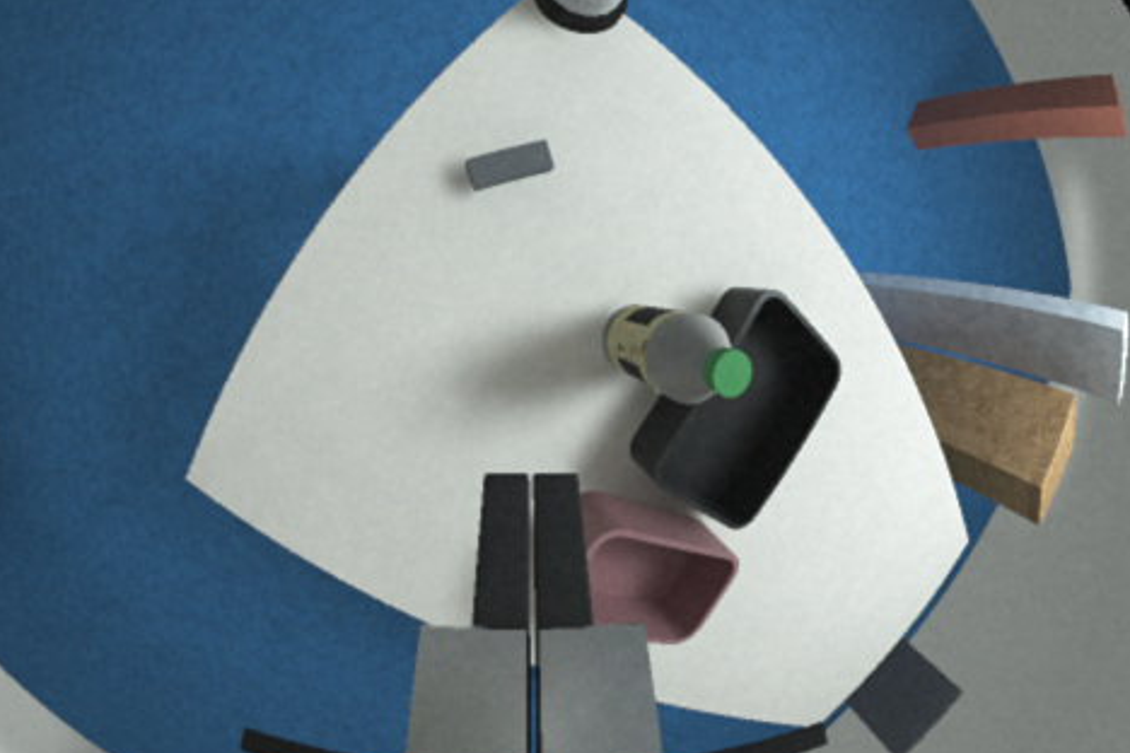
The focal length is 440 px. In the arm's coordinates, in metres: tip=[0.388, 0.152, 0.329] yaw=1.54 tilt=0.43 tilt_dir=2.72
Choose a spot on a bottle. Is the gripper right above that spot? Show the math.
Bottle: pixel (674, 353)
Where the gripper would land: (477, 350)
Gap right in the picture: about 0.122 m
Gap up in the picture: about 0.014 m
Picture right, in the arm's axes = (cos(yaw), sin(yaw)) = (cos(1.54), sin(1.54)) = (0.031, 1.000)
Picture up, in the arm's axes = (-sin(yaw), cos(yaw)) = (-1.000, 0.031)
Move = gap right * picture right + gap up * picture up = 0.122 * (0.031, 1.000) + 0.014 * (-1.000, 0.031) = (-0.010, 0.122) m
New position = tip + move = (0.388, 0.152) + (-0.010, 0.122) = (0.378, 0.274) m
Distance to move = sqrt((-0.010)^2 + 0.122^2) = 0.122 m
Lined up (within 0.02 m)? 0.122 >= 0.02, so no
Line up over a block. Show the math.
Block: pixel (510, 165)
Where the gripper would land: (477, 350)
Gap right in the picture: about 0.028 m
Gap up in the picture: about 0.157 m
Picture right, in the arm's axes = (cos(yaw), sin(yaw)) = (cos(1.54), sin(1.54)) = (0.031, 1.000)
Picture up, in the arm's axes = (-sin(yaw), cos(yaw)) = (-1.000, 0.031)
Move = gap right * picture right + gap up * picture up = 0.028 * (0.031, 1.000) + 0.157 * (-1.000, 0.031) = (-0.156, 0.033) m
New position = tip + move = (0.388, 0.152) + (-0.156, 0.033) = (0.232, 0.185) m
Distance to move = sqrt((-0.156)^2 + 0.033^2) = 0.159 m
Lined up before the move (within 0.02 m)? 0.159 >= 0.02, so no
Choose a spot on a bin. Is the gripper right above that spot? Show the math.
Bin: pixel (749, 425)
Where the gripper would land: (477, 350)
Gap right in the picture: about 0.292 m
Gap up in the picture: about -0.091 m
Picture right, in the arm's axes = (cos(yaw), sin(yaw)) = (cos(1.54), sin(1.54)) = (0.031, 1.000)
Picture up, in the arm's axes = (-sin(yaw), cos(yaw)) = (-1.000, 0.031)
Move = gap right * picture right + gap up * picture up = 0.292 * (0.031, 1.000) + (-0.091) * (-1.000, 0.031) = (0.100, 0.289) m
New position = tip + move = (0.388, 0.152) + (0.100, 0.289) = (0.488, 0.441) m
Distance to move = sqrt(0.100^2 + 0.289^2) = 0.306 m
Lined up (within 0.02 m)? 0.306 >= 0.02, so no
